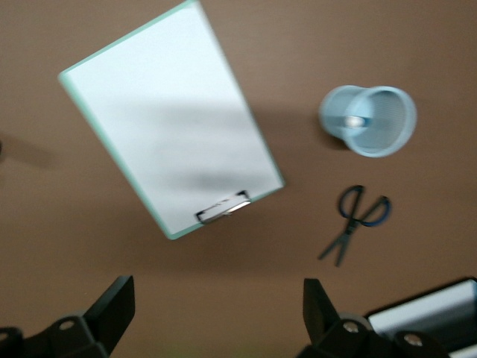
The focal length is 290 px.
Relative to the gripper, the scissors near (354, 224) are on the right.
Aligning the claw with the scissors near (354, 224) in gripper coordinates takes 0.22 m right and 0.06 m down.
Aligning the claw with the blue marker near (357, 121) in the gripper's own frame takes 0.15 m right and 0.11 m up.
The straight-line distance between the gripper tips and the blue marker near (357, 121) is 0.27 m.
